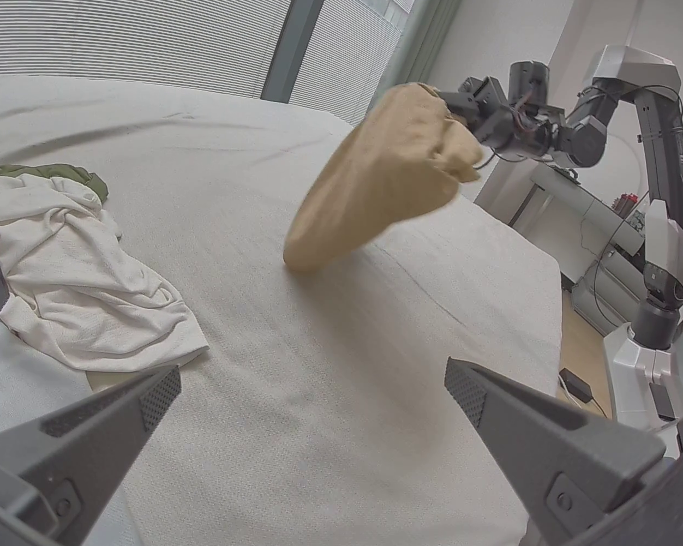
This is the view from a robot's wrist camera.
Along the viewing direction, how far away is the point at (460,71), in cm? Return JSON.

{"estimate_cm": 159.8}

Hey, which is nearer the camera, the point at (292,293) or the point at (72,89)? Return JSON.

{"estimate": "point at (292,293)"}

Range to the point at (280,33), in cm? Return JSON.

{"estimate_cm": 108.4}

